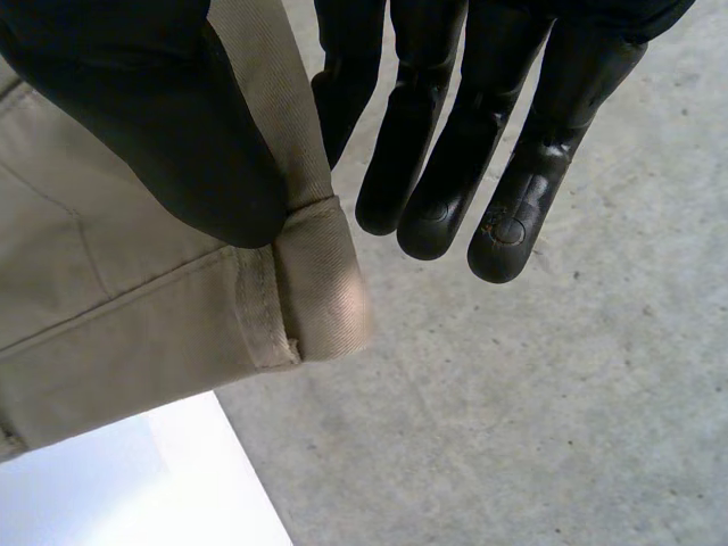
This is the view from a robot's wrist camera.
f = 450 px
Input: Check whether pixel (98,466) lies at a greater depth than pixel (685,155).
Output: no
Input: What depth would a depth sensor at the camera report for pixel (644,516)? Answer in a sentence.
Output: Its depth is about 63.8 centimetres.
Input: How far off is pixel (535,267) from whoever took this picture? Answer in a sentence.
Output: Pixel (535,267) sits about 66.7 centimetres away.
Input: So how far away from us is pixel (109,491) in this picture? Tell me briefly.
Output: 47.4 centimetres or so.
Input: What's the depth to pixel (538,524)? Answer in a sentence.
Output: It's roughly 66.3 centimetres from the lens.
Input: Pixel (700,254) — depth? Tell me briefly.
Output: Somewhere near 62.9 centimetres.
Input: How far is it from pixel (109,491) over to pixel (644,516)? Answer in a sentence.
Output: It comes to 70.6 centimetres.
